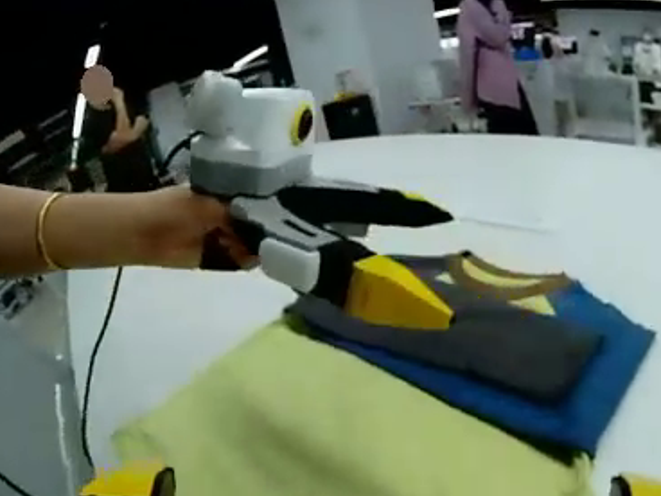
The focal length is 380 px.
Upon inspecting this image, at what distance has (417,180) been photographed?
775 mm

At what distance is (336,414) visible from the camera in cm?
27.6

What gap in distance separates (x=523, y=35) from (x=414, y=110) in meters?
2.625

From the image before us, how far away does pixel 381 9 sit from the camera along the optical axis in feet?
9.037

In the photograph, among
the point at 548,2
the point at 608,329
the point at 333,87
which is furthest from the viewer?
the point at 548,2

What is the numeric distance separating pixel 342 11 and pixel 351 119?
0.960m

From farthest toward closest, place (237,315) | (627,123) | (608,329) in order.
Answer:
(627,123)
(237,315)
(608,329)

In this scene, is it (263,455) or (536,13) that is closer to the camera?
(263,455)

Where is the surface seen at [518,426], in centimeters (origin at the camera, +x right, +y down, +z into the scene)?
(12.1, 11.5, 20.6)

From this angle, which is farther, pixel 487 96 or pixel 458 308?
pixel 487 96

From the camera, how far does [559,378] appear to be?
8.99 inches

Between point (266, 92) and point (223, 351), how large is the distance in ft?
0.963

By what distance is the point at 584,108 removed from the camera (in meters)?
1.782

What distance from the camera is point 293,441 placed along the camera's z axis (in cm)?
26.3

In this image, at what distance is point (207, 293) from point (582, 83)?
2.269 meters

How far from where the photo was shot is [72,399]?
1.312 ft

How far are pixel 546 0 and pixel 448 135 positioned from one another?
592.1 cm

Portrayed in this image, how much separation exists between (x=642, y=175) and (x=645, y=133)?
1.618 m

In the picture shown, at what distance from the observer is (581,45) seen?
4524 mm

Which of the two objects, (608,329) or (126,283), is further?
(126,283)

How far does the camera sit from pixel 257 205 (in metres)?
0.215

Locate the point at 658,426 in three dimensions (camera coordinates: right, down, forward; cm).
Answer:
(21.9, 11.4, 16.3)

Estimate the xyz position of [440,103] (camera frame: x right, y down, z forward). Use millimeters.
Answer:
(766, -1080, 2567)
